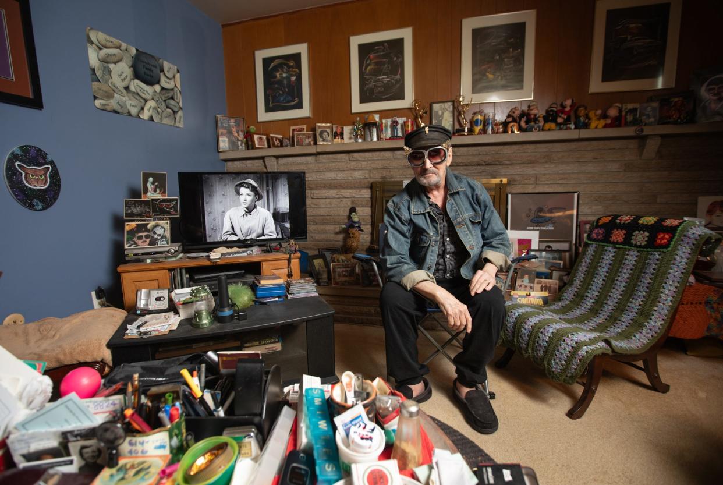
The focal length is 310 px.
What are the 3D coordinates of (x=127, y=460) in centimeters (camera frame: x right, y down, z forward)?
(-47, 44, 63)

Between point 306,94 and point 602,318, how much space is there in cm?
288

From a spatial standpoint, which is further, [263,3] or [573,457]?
[263,3]

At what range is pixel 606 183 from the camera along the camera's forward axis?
245 centimetres

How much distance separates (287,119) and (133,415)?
2830 millimetres

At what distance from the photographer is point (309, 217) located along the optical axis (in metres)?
3.04

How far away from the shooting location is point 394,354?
153 centimetres

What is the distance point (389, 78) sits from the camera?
2.75 meters

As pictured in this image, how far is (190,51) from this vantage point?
2723 millimetres

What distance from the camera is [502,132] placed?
2.56 metres

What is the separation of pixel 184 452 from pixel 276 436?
0.21 m

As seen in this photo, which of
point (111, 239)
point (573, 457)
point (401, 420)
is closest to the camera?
point (401, 420)

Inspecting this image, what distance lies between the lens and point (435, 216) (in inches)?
66.6

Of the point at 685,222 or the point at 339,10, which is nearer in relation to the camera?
the point at 685,222

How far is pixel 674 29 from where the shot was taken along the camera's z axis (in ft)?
7.31

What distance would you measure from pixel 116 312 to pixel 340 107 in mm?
2340

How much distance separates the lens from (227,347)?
166 centimetres

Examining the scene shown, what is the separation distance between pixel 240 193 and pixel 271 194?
0.74 ft

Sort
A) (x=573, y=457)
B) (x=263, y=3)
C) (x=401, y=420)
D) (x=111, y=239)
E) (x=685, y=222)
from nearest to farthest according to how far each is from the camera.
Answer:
1. (x=401, y=420)
2. (x=573, y=457)
3. (x=685, y=222)
4. (x=111, y=239)
5. (x=263, y=3)

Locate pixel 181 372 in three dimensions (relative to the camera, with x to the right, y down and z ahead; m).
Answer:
(-0.49, 0.36, 0.85)

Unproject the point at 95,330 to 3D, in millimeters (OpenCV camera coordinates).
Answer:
(-1246, 415, 1455)

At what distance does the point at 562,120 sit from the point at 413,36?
1.41 meters

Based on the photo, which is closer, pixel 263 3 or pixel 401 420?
pixel 401 420
